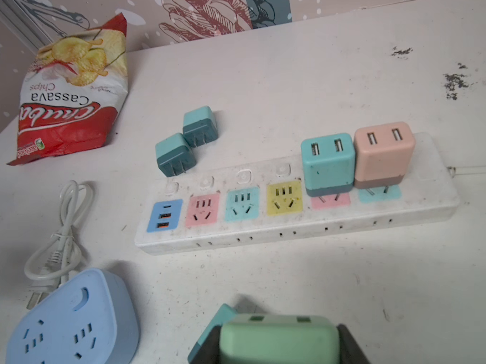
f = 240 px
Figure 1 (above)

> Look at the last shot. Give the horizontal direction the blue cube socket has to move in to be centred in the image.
left
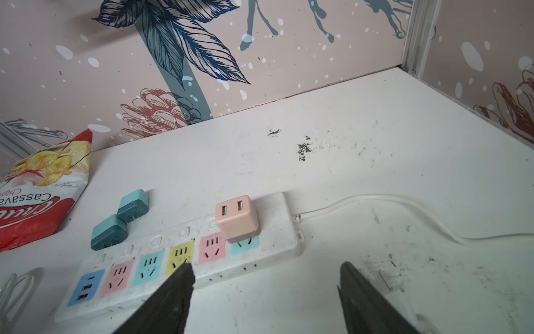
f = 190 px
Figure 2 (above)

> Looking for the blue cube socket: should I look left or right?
left
